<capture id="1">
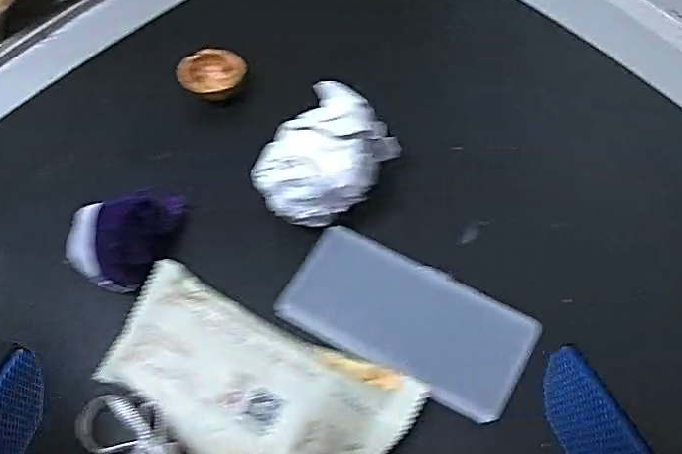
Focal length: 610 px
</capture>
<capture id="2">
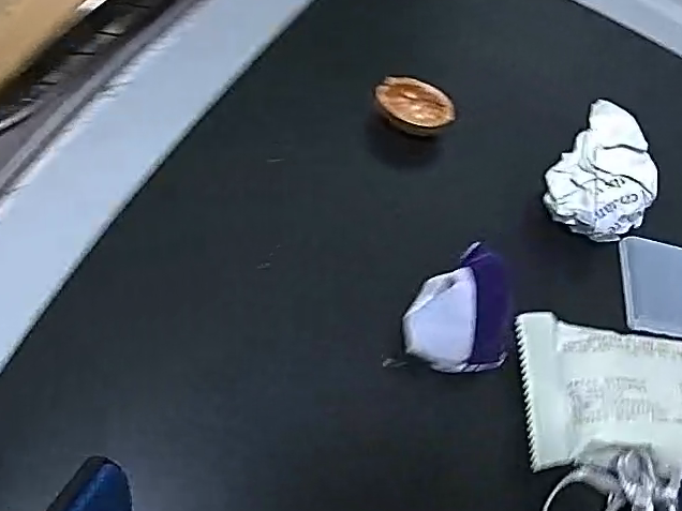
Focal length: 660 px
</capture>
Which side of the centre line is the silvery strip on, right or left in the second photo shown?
right
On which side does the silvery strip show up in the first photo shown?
left
